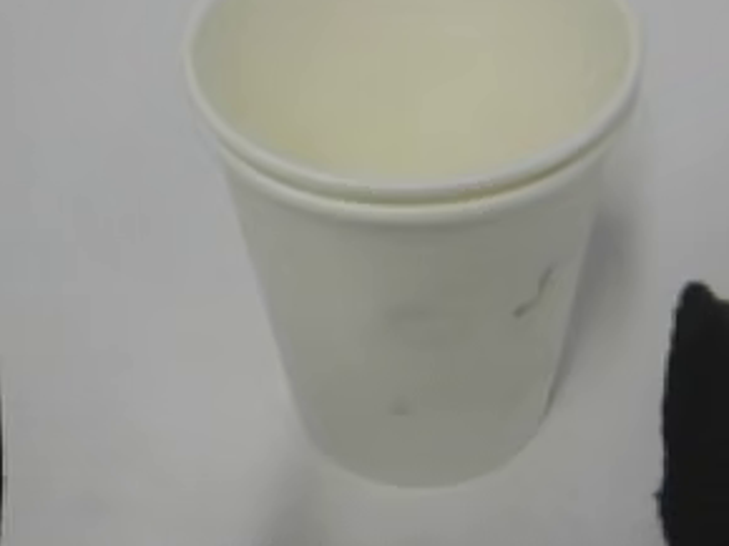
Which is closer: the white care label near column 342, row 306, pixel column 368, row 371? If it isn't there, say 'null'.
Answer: null
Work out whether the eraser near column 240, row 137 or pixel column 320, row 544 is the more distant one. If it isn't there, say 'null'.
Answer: null
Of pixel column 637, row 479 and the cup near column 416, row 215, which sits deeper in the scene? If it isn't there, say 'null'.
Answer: Pixel column 637, row 479.
